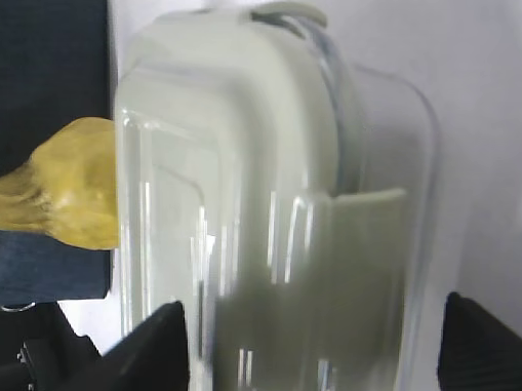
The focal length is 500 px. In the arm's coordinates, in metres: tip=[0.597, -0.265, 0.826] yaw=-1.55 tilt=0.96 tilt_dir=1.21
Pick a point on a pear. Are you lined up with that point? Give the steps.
Pear: pixel (69, 189)
Spot straight below the gripper: (313, 332)
Error right in the image ≈ -0.181 m
Error up in the image ≈ 0.030 m
Image right, in the arm's axes = (cos(yaw), sin(yaw)) = (cos(-1.55), sin(-1.55)) = (0.021, -1.000)
Image up, in the arm's axes = (-sin(yaw), cos(yaw)) = (1.000, 0.021)
Move = error right × image right + error up × image up = -0.181 × (0.021, -1.000) + 0.030 × (1.000, 0.021) = (0.026, 0.182) m
Goal = tip + move = (0.597, -0.265) + (0.026, 0.182) = (0.623, -0.083) m
Distance to move = √(0.026² + 0.182²) = 0.184 m
Lined up (within 0.02 m)? 0.184 ≥ 0.02, so no
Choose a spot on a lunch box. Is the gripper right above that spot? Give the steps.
Lunch box: pixel (264, 205)
Spot straight below the gripper: (313, 332)
Error right in the image ≈ 0.013 m, after correcting for the viewing angle (in raw pixels, the point is left of the landing spot)
Error up in the image ≈ 0.033 m
Image right, in the arm's axes = (cos(yaw), sin(yaw)) = (cos(-1.55), sin(-1.55)) = (0.021, -1.000)
Image up, in the arm's axes = (-sin(yaw), cos(yaw)) = (1.000, 0.021)
Move = error right × image right + error up × image up = 0.013 × (0.021, -1.000) + 0.033 × (1.000, 0.021) = (0.033, -0.012) m
Goal = tip + move = (0.597, -0.265) + (0.033, -0.012) = (0.630, -0.277) m
Distance to move = √(0.033² + (-0.012)²) = 0.035 m
Lined up (within 0.02 m)? 0.035 ≥ 0.02, so no
